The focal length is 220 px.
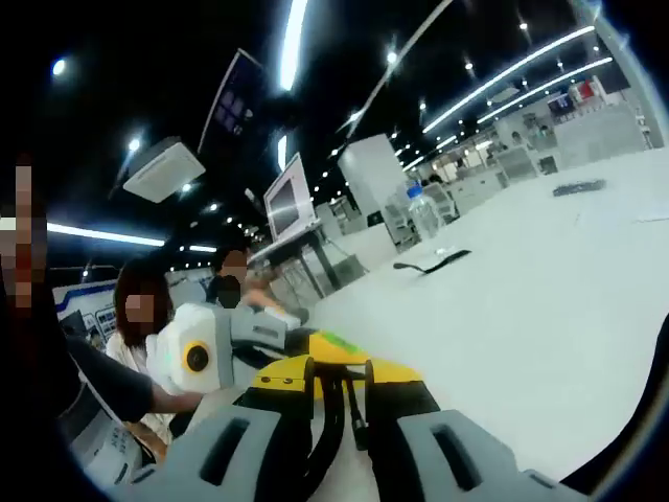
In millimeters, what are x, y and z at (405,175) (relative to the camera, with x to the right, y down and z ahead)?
(1324, -1745, 4717)

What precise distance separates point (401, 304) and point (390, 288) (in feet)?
0.280

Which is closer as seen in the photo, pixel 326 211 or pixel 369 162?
pixel 369 162

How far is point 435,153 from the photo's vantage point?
4593 millimetres

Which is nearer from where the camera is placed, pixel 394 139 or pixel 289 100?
pixel 289 100

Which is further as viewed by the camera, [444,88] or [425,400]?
[444,88]

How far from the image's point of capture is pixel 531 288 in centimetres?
16.1

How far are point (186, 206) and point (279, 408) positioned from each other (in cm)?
471.7

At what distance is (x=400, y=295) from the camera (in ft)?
1.072

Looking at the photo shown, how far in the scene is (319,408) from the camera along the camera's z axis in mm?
161

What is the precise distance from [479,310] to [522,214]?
0.320 meters

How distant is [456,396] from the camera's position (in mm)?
110

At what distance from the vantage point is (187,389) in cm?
11.7

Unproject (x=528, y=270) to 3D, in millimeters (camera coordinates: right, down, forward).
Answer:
(206, 21, 188)

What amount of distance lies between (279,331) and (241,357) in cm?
5.3

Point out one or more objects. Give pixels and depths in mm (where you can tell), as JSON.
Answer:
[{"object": "table", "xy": [544, 303]}, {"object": "black strap", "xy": [446, 260], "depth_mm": 360}, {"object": "water bottle", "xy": [420, 211]}, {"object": "monitor", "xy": [290, 204], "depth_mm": 781}]

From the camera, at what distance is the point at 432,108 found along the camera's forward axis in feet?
13.376

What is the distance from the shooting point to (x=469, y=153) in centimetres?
416.9
